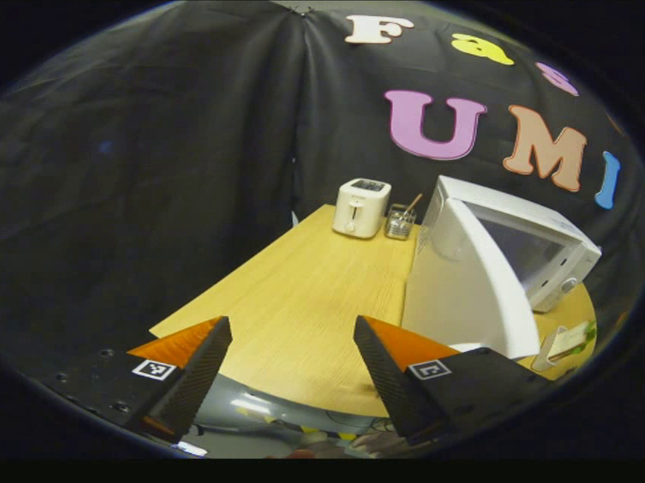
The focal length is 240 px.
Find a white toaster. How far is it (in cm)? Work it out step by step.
Pixel: (360, 207)
Endpoints: (336, 201), (383, 213)
Apparent size = √((383 - 336)² + (213 - 201)²) = 49 px
Physical size ≈ 13.1 cm
Distance from the camera = focal length × physical size / apparent size = 240 × 13.1 / 49 = 64.2 cm
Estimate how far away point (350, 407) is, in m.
0.22
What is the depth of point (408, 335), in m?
0.11
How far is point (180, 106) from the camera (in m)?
0.44
